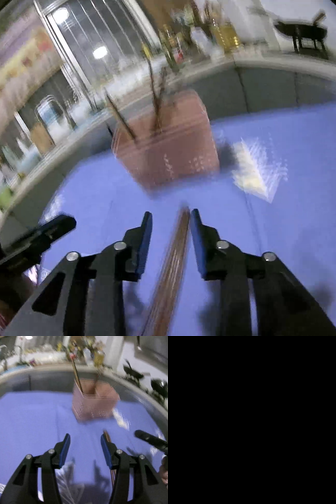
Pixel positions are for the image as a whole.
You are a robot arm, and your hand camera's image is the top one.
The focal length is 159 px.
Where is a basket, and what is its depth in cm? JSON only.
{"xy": [167, 150], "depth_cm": 24.5}
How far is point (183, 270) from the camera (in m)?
0.18
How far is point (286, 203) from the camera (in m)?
0.17
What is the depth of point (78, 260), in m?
0.06
